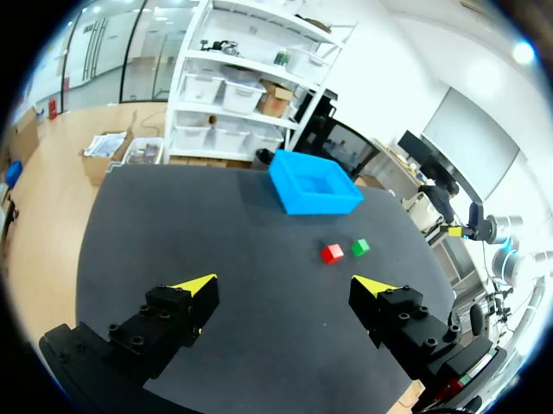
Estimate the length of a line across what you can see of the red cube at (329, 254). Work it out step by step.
Physical span: about 4.3 cm
Edges: (322, 258), (341, 249)
Apparent span = sqrt((341 - 322)^2 + (258 - 249)^2) = 21 px
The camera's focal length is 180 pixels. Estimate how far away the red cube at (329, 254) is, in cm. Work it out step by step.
Depth = focal length * physical span / apparent span = 180 * 4.3 / 21 = 36.9 cm
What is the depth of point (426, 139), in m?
2.42
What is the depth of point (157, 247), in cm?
22.5
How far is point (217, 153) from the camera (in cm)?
142.1
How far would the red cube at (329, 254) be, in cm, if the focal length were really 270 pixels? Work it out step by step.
Depth = focal length * physical span / apparent span = 270 * 4.3 / 21 = 55.3 cm
